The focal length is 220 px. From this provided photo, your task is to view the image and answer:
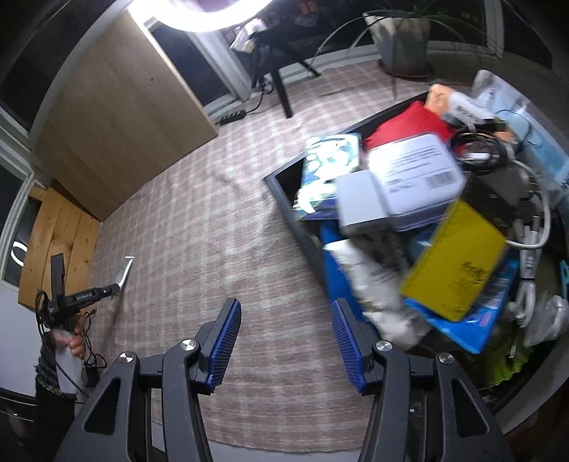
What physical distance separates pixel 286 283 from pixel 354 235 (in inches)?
4.49

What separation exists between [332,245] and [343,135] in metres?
0.14

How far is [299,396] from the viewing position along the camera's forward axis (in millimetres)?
204

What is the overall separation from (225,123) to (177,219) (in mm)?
265

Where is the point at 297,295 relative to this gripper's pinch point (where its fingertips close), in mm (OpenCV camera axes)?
(13, 21, 121)

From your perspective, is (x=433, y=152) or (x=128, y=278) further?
(x=128, y=278)

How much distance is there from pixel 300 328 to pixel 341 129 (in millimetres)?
309

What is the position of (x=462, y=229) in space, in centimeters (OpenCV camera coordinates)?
(12.0, -1.1, 11.2)

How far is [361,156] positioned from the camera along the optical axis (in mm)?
200

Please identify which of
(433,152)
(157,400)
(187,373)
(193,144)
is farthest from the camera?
(193,144)

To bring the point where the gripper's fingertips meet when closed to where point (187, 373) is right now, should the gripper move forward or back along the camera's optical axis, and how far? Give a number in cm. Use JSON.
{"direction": "back", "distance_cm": 6.8}

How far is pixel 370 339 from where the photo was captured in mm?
79

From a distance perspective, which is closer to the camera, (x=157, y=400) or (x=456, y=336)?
(x=456, y=336)

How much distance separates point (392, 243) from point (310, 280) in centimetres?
10.9

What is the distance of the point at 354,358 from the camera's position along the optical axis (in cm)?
7.4

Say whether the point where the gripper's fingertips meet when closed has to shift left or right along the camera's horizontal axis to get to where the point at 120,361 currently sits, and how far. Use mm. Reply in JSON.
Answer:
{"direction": "left", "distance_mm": 63}

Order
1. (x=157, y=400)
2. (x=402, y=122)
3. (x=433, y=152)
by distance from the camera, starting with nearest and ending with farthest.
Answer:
1. (x=433, y=152)
2. (x=402, y=122)
3. (x=157, y=400)

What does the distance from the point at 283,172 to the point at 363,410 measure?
0.29 metres

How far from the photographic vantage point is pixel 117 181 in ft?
1.62

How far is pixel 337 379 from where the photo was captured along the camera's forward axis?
0.20 m

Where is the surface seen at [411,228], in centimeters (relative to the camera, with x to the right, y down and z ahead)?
(9.8, -1.4, 15.0)

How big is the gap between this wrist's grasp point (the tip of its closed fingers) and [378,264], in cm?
8.4

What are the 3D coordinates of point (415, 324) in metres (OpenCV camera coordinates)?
(0.102, 0.061, 0.141)

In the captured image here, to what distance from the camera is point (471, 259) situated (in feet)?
0.35

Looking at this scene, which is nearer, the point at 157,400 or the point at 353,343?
the point at 353,343

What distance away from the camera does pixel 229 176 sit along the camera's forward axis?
37.0cm

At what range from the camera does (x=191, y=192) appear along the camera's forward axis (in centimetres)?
40.3
